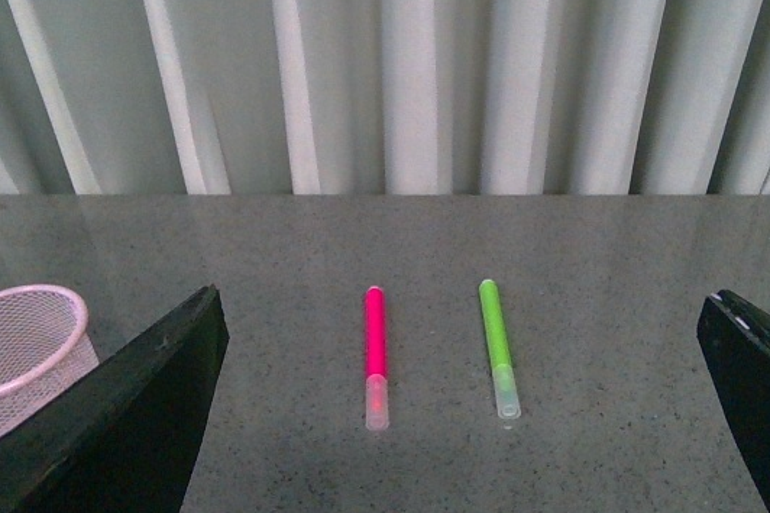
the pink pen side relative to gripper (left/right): left
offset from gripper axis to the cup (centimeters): left 25.9, down 21.5
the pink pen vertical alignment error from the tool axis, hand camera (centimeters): down 26.2
